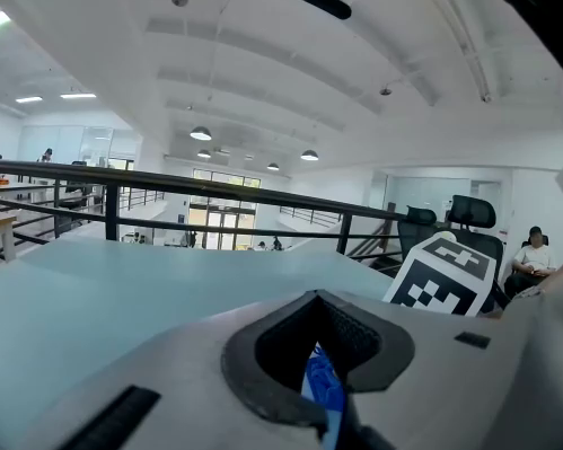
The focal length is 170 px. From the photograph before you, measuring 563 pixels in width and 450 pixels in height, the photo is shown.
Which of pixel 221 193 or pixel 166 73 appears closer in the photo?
pixel 221 193

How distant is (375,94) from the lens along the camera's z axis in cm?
315.0

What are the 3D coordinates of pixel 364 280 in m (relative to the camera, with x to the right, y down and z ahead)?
(0.302, 0.205, 0.575)

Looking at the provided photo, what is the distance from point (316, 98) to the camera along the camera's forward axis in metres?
3.825

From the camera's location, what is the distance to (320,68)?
2.752 metres

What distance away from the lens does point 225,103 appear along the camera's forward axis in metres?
4.240

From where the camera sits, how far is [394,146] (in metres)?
3.921

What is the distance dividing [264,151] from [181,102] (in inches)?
146.39

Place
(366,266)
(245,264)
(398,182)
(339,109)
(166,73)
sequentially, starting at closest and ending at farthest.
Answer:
(245,264) → (366,266) → (166,73) → (339,109) → (398,182)

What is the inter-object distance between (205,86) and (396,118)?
17.368 ft

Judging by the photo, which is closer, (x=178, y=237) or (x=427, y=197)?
(x=427, y=197)

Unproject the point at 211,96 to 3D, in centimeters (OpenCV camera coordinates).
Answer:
(-201.7, -366.5, 385.9)

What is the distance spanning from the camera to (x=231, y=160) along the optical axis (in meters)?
6.488

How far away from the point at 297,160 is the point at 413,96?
16.021 ft

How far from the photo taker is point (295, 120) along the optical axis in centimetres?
499.9

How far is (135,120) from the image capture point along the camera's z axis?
2826 mm

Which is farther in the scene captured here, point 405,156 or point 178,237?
point 178,237

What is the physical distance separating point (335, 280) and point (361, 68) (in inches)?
163.23

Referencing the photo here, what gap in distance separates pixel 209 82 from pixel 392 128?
5204 millimetres

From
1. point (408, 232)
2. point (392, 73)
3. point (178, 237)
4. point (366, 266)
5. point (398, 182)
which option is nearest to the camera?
point (366, 266)

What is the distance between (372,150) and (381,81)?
6.803 feet

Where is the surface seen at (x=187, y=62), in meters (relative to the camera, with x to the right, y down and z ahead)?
(-2.149, -3.664, 2.549)

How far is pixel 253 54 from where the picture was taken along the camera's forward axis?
8.074 feet
